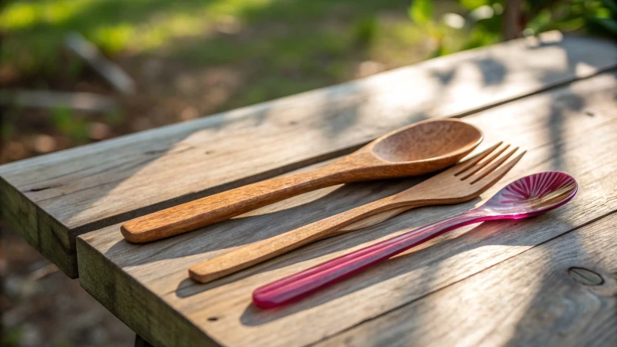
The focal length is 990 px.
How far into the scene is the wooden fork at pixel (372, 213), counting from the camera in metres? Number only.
0.503
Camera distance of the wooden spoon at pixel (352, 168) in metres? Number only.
0.542
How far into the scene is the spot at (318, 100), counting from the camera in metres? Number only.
0.696
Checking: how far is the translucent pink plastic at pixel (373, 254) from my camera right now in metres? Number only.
0.460
